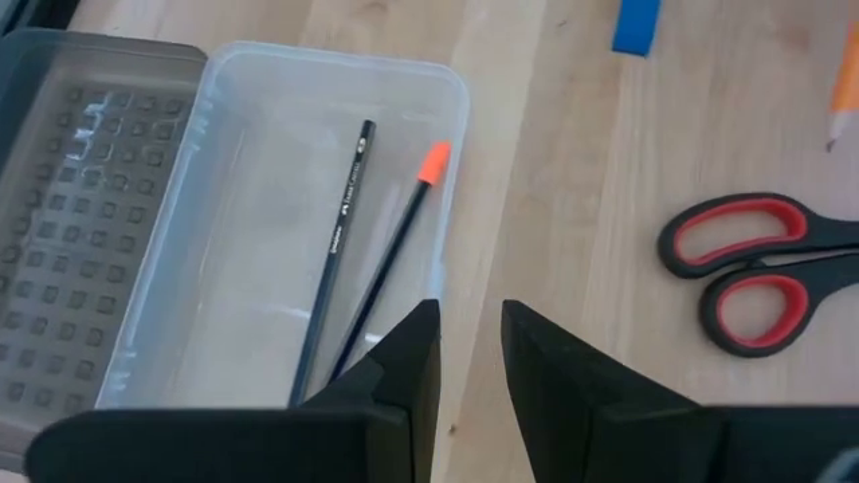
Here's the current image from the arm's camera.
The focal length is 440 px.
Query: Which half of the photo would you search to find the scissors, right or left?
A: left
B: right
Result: B
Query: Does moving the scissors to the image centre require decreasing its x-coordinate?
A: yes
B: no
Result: A
